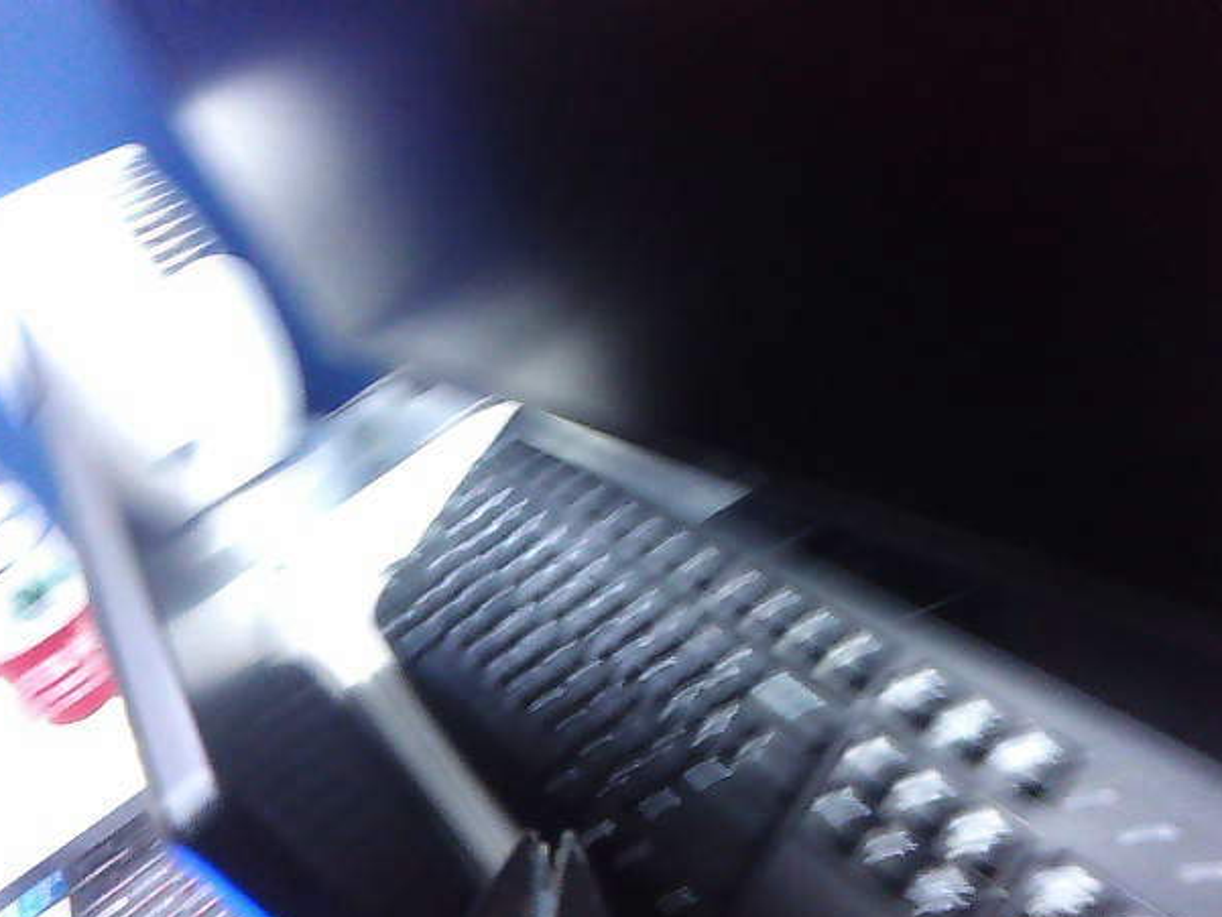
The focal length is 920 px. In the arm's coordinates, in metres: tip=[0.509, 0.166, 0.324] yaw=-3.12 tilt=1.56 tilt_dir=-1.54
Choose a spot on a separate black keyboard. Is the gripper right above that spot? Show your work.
Separate black keyboard: pixel (783, 692)
Where the gripper would land: below the picture
Offset right in the picture: about 0.013 m
Offset up in the picture: about 0.175 m
Picture right, in the arm's axes = (cos(yaw), sin(yaw)) = (cos(-3.12), sin(-3.12)) = (-1.000, -0.022)
Picture up, in the arm's axes = (-sin(yaw), cos(yaw)) = (0.022, -1.000)
Move = offset right * picture right + offset up * picture up = 0.013 * (-1.000, -0.022) + 0.175 * (0.022, -1.000) = (-0.009, -0.175) m
New position = tip + move = (0.509, 0.166) + (-0.009, -0.175) = (0.500, -0.009) m
Length of the move = sqrt((-0.009)^2 + (-0.175)^2) = 0.175 m
Lined up (within 0.02 m)? 0.175 >= 0.02, so no
